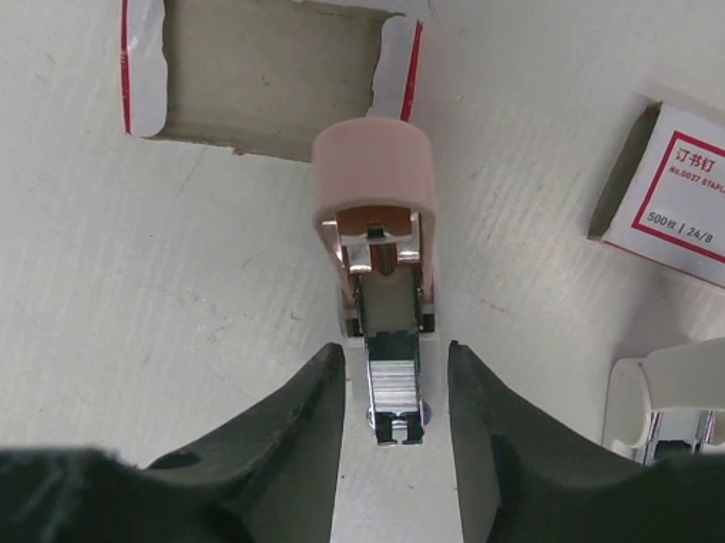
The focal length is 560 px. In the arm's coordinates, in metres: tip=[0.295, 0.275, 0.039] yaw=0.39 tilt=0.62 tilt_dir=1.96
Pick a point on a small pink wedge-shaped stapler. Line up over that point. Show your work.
Small pink wedge-shaped stapler: at (369, 161)
Where the gripper would land: (397, 350)
Offset right in the image ≈ -0.004 m
Offset up in the image ≈ 0.053 m
Image right, in the arm's axes = (cos(yaw), sin(yaw)) = (cos(0.39), sin(0.39)) = (0.925, 0.380)
Image up, in the arm's axes = (-sin(yaw), cos(yaw)) = (-0.380, 0.925)
Move = offset right × image right + offset up × image up = -0.004 × (0.925, 0.380) + 0.053 × (-0.380, 0.925) = (-0.024, 0.048) m
Target = tip + move = (0.295, 0.275) + (-0.024, 0.048) = (0.271, 0.323) m
Length of the move = √((-0.024)² + 0.048²) = 0.054 m
Lined up to begin with (within 0.02 m)? 0.054 ≥ 0.02, so no
